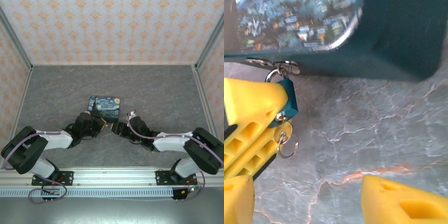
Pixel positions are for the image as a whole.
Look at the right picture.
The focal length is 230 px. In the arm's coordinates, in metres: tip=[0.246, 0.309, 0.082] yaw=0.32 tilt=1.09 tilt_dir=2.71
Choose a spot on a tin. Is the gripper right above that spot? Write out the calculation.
Tin: at (400, 48)
Spot straight below the gripper: (405, 173)
Gap right in the image ≈ 0.028 m, after correcting for the viewing angle (in raw pixels, the point is left of the landing spot)
Gap up in the image ≈ 0.056 m
Image right, in the arm's axes = (cos(yaw), sin(yaw)) = (cos(0.32), sin(0.32)) = (0.949, 0.315)
Image up, in the arm's axes = (-sin(yaw), cos(yaw)) = (-0.315, 0.949)
Move = gap right × image right + gap up × image up = 0.028 × (0.949, 0.315) + 0.056 × (-0.315, 0.949) = (0.009, 0.062) m
Target = tip + move = (0.246, 0.309) + (0.009, 0.062) = (0.255, 0.371) m
Distance to move = √(0.009² + 0.062²) = 0.063 m
Lined up (within 0.02 m)? 0.063 ≥ 0.02, so no
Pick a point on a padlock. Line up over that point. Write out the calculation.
Padlock: at (291, 102)
Spot straight below the gripper: (405, 173)
Gap right in the image ≈ -0.042 m
Gap up in the image ≈ 0.042 m
Image right, in the arm's axes = (cos(yaw), sin(yaw)) = (cos(0.32), sin(0.32)) = (0.949, 0.315)
Image up, in the arm's axes = (-sin(yaw), cos(yaw)) = (-0.315, 0.949)
Move = gap right × image right + gap up × image up = -0.042 × (0.949, 0.315) + 0.042 × (-0.315, 0.949) = (-0.053, 0.027) m
Target = tip + move = (0.246, 0.309) + (-0.053, 0.027) = (0.193, 0.336) m
Distance to move = √((-0.053)² + 0.027²) = 0.059 m
Lined up before moving (within 0.02 m)? 0.059 ≥ 0.02, so no
